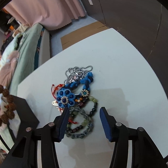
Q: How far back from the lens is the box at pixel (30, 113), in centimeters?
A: 17.5
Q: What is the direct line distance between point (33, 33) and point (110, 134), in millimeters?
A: 1006
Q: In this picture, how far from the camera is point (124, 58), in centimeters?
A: 14.9
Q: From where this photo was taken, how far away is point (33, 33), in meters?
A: 0.616
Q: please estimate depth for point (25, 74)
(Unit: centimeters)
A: 37.3
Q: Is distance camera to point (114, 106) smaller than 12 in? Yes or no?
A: yes
